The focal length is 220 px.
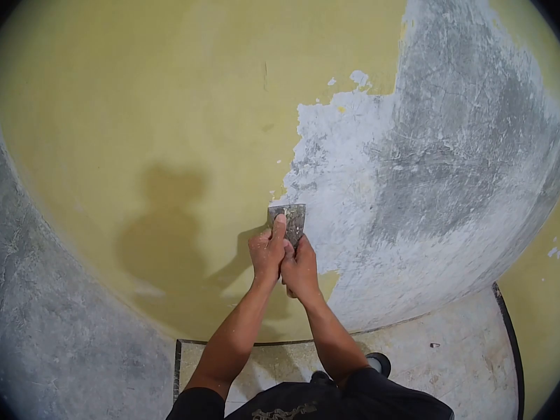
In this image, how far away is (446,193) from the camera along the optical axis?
40.7 centimetres

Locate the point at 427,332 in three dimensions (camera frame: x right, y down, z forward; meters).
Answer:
(1.172, 0.967, 1.193)

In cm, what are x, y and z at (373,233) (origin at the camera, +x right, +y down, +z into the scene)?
(22.6, 5.7, 48.7)

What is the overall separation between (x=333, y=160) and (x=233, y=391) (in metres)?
1.459

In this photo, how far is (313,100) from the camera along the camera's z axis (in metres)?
0.273

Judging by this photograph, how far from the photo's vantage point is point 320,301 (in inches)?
13.91

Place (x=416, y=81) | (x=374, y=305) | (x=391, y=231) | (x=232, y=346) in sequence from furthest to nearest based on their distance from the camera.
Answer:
(x=374, y=305)
(x=391, y=231)
(x=232, y=346)
(x=416, y=81)

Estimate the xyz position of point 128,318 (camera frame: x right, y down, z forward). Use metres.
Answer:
(-0.726, 0.521, 0.741)

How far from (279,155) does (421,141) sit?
0.261 metres

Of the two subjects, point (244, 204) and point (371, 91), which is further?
point (244, 204)

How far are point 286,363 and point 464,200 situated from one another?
4.532 feet

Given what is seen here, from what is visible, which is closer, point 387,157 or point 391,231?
point 387,157

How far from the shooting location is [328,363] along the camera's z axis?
354 millimetres

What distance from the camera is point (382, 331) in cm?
127.8

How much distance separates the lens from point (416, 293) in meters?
0.855

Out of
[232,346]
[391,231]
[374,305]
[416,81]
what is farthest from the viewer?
[374,305]

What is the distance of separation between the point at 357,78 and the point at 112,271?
0.901 meters

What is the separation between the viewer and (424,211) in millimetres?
445

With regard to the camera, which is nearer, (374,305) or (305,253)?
(305,253)

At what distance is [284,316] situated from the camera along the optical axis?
107.6 centimetres

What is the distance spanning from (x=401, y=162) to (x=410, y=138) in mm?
51

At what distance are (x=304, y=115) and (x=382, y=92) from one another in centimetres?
12.8

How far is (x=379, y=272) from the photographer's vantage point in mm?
628
